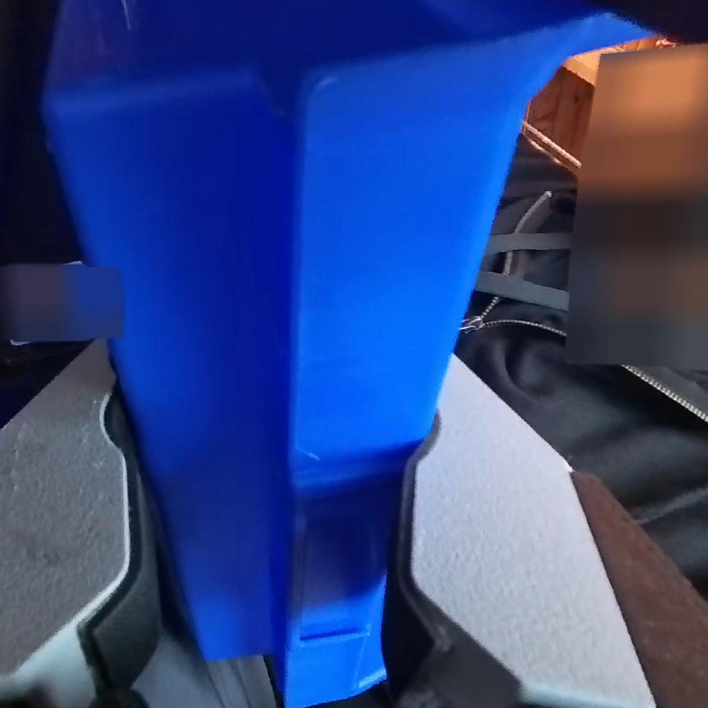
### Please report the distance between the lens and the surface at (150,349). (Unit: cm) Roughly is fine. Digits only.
8

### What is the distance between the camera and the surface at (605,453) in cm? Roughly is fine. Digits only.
31

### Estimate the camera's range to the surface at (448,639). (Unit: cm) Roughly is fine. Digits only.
7

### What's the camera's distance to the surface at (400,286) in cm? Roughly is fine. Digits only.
8

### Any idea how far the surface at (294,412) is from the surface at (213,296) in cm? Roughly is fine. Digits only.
2

